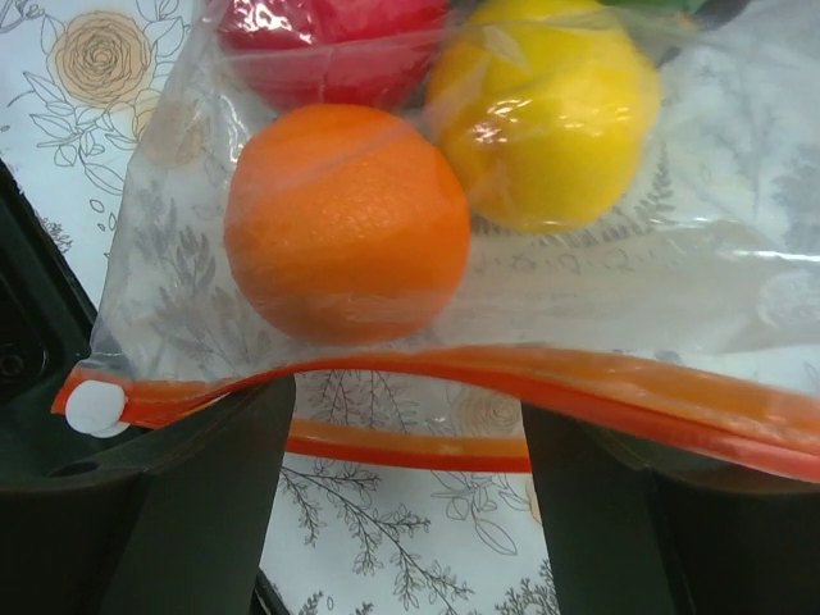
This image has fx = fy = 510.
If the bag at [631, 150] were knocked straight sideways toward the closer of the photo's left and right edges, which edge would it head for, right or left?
Right.
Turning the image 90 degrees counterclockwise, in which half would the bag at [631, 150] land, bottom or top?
Top.
